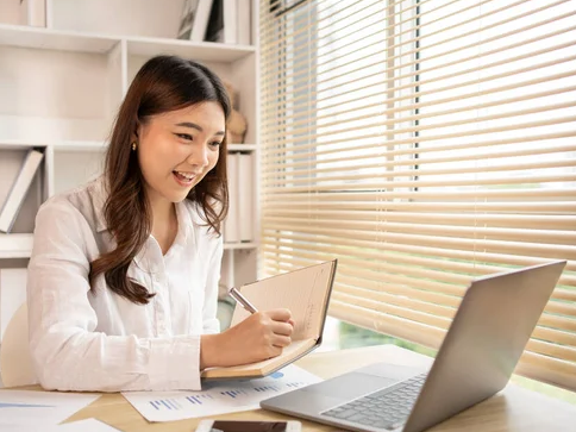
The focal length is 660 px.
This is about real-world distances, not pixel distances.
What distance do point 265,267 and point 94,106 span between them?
3.00ft

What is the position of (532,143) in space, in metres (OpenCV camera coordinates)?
(0.52, -0.16, 1.42)

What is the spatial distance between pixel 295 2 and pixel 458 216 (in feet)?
3.95

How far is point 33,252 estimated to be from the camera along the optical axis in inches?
53.0

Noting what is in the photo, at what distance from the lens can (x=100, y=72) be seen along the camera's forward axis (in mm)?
2556

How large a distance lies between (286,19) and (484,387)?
175cm

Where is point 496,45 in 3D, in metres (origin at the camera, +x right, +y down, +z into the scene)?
(0.46, -0.37, 1.45)

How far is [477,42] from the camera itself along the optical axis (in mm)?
1468

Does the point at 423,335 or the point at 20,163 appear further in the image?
the point at 20,163

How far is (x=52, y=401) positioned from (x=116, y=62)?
1.60m

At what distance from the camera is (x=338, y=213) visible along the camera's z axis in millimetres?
2044

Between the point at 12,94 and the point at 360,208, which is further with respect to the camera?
the point at 12,94

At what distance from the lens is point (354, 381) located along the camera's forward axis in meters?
1.18

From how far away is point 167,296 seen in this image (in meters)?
1.58

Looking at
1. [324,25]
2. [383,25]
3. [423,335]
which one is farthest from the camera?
[324,25]

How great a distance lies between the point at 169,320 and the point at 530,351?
814mm

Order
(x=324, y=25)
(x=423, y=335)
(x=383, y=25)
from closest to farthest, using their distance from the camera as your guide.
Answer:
(x=423, y=335)
(x=383, y=25)
(x=324, y=25)

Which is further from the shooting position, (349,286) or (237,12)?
(237,12)

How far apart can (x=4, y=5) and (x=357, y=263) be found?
5.28 feet

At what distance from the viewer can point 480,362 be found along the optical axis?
98 centimetres

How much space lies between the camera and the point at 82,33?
2.29 meters

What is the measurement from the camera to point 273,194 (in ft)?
8.41

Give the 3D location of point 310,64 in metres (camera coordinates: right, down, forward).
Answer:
(0.08, -0.53, 2.30)
